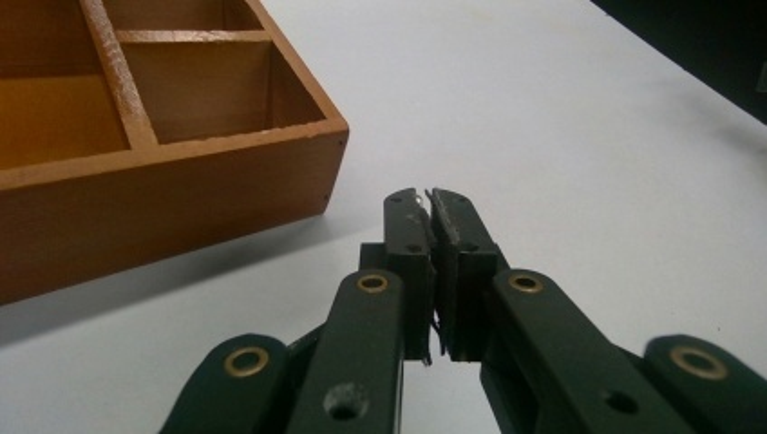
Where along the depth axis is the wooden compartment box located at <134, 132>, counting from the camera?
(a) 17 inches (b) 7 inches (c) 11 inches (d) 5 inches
d

